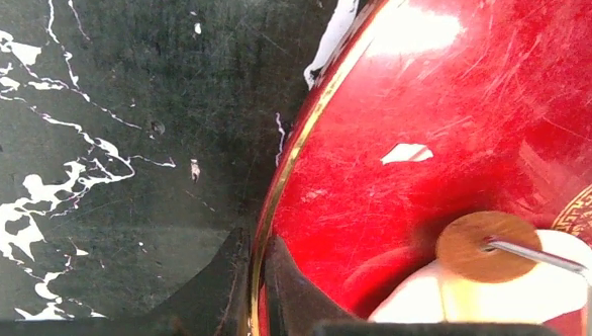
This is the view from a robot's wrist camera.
<question>Is the spot at pixel (348,17) nearer to the point the photo was taken from than the spot at pixel (406,178)? (yes/no)</question>
<answer>yes</answer>
<question>How much distance lies between the spot at pixel (55,68) and the spot at pixel (120,291), point to point (inches)?</question>
<answer>3.7 inches</answer>
<question>Estimate depth: the spot at pixel (569,243). Give it in inches.</question>
<answer>6.6 inches</answer>
<question>depth from camera for the spot at pixel (260,11)
Give it in inches.</question>
<answer>4.3 inches</answer>
<question>Depth to the spot at pixel (148,246), please. Give it in inches.</question>
<answer>6.0 inches</answer>
<question>Estimate the distance between the camera and the spot at pixel (120,291). Give it in inches.</question>
<answer>6.6 inches</answer>
<question>Please give distance of the spot at pixel (569,243) from the spot at pixel (348,17). Give it in inches.</question>
<answer>4.9 inches</answer>
<question>Estimate the distance between the camera and the spot at pixel (55,68). Give it in inches.</question>
<answer>4.3 inches</answer>
